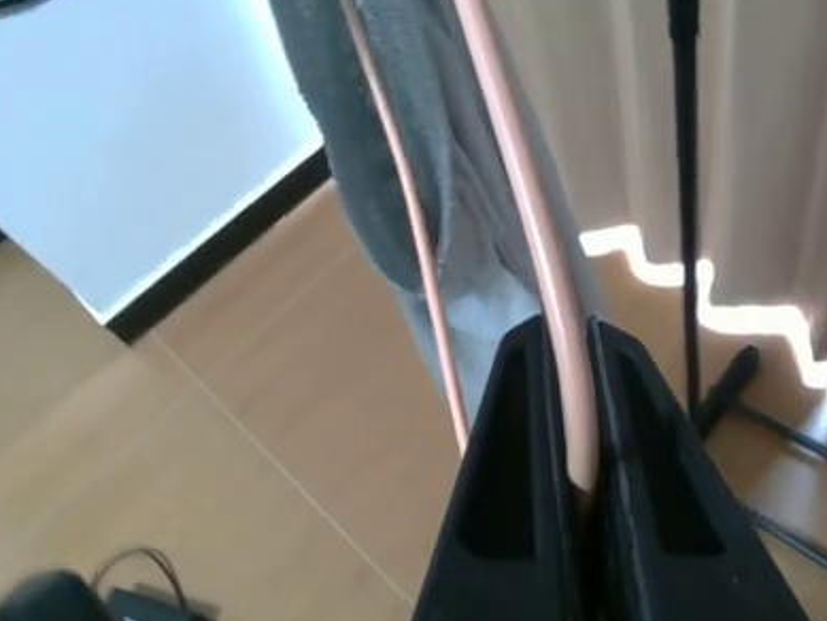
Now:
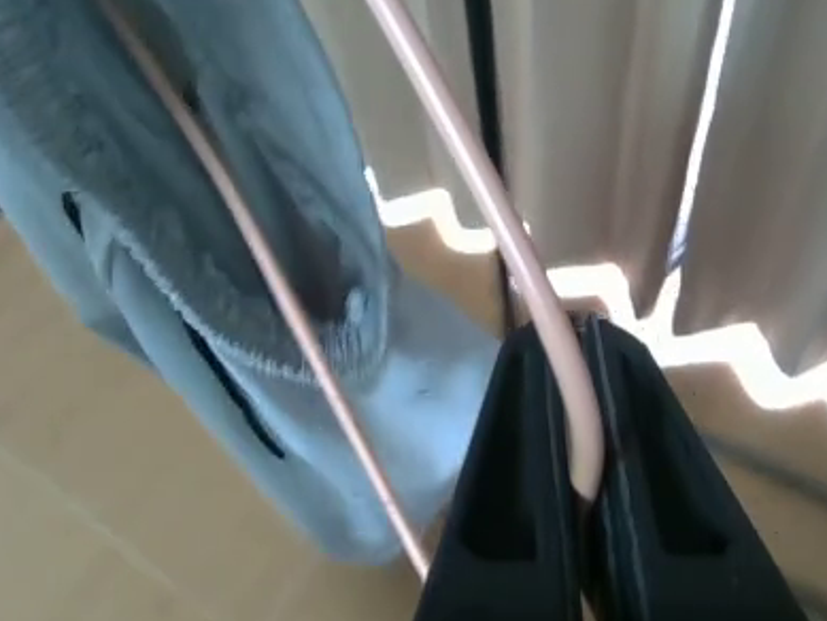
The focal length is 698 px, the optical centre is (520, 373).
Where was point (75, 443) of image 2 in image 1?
[301, 429]
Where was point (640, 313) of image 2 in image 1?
[821, 355]
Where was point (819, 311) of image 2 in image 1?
out of view
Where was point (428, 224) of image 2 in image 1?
[619, 255]
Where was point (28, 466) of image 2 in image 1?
[264, 445]
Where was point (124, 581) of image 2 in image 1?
[329, 551]
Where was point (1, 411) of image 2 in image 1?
[248, 397]
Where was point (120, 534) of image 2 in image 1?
[329, 510]
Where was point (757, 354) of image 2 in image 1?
out of view
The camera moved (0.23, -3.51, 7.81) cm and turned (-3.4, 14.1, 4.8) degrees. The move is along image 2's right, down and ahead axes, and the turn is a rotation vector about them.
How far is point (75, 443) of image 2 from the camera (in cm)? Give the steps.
Same point in image 1: (301, 429)
Lens distortion: small
With the camera's turn undone = (301, 429) rotated by (3.4, -14.1, -4.8) degrees = (98, 419)
Parallax in y = 419 - 443 = -24 px
Pixels from centre = 419 - 373 = 46 px
Depth = (focal length * move down - pixels from centre * move ahead) / parallax = (698 * (-3.51) - 46 * 7.81) / (-24) = (-2449.98 - 359.26) / (-24) = -2809.24 / (-24) = 117.1 cm
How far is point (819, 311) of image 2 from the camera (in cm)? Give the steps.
Same point in image 1: out of view, so can't triangulate
Depth by eye ~ 104.3 cm
